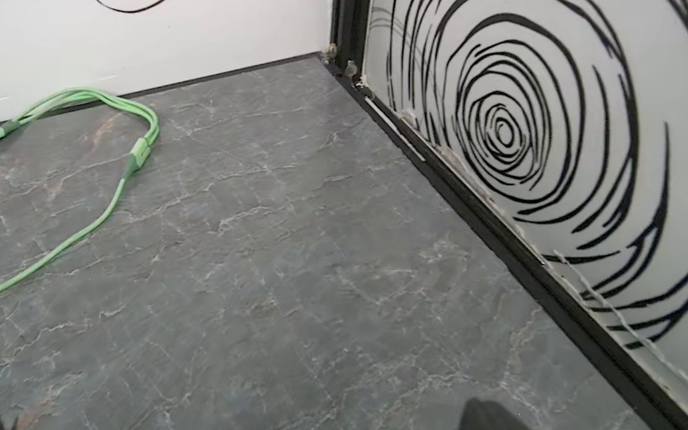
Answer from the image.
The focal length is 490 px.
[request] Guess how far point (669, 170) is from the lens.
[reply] 30.1 cm
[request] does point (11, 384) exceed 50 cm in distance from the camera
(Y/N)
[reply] N
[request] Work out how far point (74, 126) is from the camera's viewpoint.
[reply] 39.0 cm
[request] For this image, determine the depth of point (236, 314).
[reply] 28.8 cm
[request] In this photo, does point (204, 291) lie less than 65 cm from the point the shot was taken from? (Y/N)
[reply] Y
